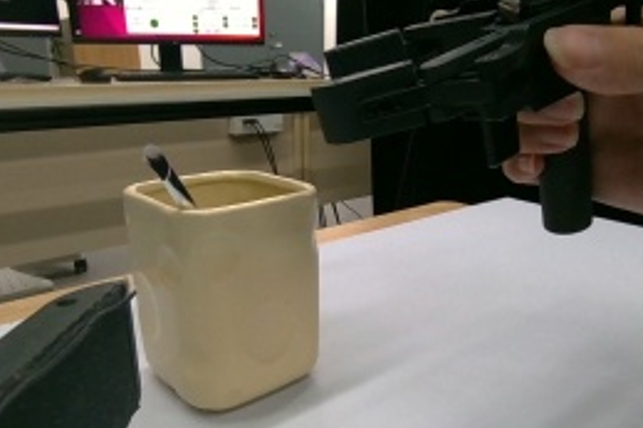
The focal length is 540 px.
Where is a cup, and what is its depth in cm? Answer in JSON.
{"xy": [221, 295], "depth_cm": 24.8}
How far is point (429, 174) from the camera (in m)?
1.42
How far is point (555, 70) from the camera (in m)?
0.20
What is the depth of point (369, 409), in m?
0.28
